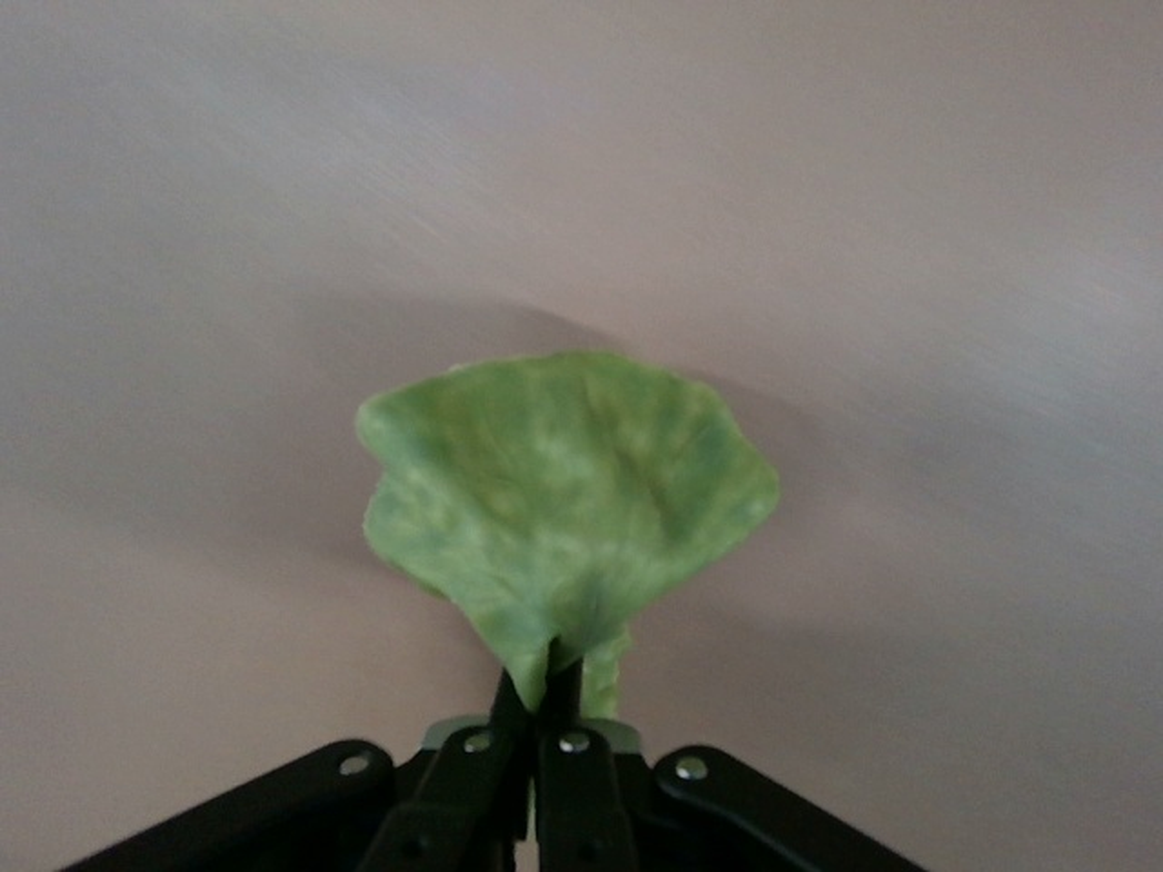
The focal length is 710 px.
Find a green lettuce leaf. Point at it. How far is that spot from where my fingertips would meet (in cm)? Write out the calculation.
Where the fingertips would meet: pixel (542, 710), depth: about 16.4 cm
Green lettuce leaf: pixel (555, 489), depth: about 14.6 cm
Ahead = object depth - fingertip depth = 14.6 - 16.4 = -1.8 cm
Right of the fingertips: about 0.4 cm
Down from the fingertips: about -5.3 cm
Straight-line distance = sqrt(ahead^2 + right^2 + down^2) = sqrt((-1.8)^2 + 0.4^2 + (-5.3)^2) = 5.6 cm
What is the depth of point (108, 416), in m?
0.196
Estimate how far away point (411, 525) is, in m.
0.151
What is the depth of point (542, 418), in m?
0.148
